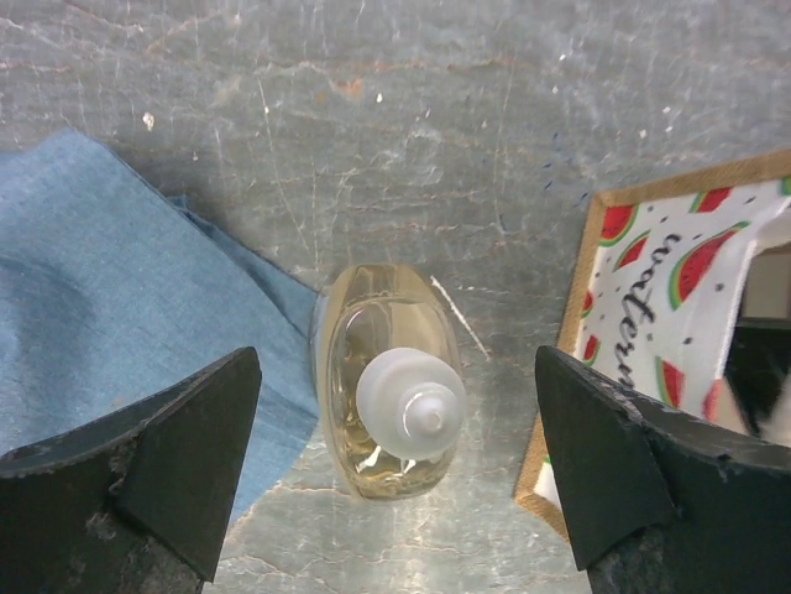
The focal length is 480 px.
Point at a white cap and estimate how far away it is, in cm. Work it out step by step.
Pixel: (410, 392)
Endpoints: (357, 385), (461, 423)
Size in the image = √((461 − 357)² + (423 − 385)²) = 111 px
Real size ≈ 3.2 cm
Distance = focal length × real size / size in the image = 480 × 3.2 / 111 = 13.8 cm
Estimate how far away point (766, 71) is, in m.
0.361
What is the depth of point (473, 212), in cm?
32.5
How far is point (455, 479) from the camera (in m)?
0.323
